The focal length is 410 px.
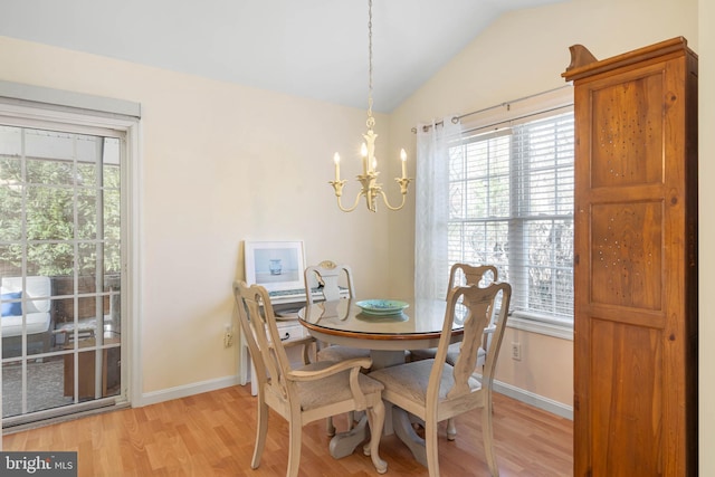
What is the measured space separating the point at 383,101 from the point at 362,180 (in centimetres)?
201

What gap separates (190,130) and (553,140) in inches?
106

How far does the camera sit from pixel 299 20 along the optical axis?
288 centimetres

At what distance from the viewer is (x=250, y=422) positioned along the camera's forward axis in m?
2.75

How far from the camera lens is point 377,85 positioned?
376cm

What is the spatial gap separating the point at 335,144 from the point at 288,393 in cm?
263

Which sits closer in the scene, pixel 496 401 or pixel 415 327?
pixel 415 327

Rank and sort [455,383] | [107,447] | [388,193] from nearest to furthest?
1. [455,383]
2. [107,447]
3. [388,193]

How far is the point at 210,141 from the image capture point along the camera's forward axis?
3.27 metres

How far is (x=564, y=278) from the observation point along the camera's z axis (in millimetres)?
2824

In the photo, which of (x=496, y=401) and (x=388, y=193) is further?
(x=388, y=193)

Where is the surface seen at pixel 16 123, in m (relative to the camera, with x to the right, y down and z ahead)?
(-2.20, -0.74, 2.65)

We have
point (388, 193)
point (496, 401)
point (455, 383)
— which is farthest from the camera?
point (388, 193)

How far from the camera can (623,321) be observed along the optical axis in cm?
154

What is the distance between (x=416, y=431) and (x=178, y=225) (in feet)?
7.40

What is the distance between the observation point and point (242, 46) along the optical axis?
3016 millimetres

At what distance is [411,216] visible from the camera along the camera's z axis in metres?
4.02

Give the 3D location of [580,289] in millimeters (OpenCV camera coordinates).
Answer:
(908, 209, 1672)

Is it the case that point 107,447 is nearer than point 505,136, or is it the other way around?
point 107,447

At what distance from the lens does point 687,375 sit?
142cm

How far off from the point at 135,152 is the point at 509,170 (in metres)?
2.78

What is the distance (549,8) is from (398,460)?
311 cm

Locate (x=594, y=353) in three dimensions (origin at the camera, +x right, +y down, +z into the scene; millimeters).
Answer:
(943, 457, 1630)
